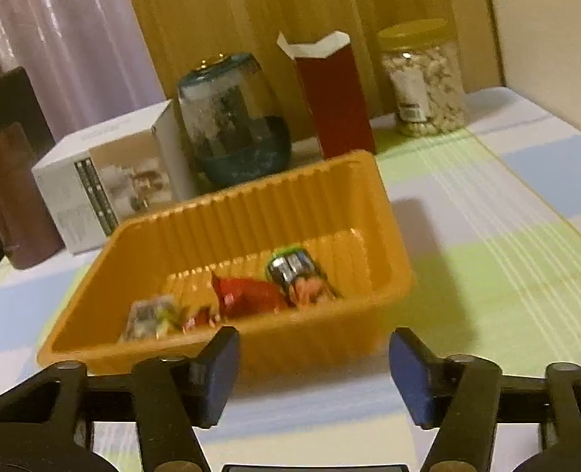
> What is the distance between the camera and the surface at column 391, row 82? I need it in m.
0.568
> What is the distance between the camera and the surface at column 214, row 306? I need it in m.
0.403
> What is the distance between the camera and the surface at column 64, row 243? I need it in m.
0.644
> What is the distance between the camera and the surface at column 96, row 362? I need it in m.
0.298
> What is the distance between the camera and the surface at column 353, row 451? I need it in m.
0.249
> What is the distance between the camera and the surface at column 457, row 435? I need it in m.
0.066
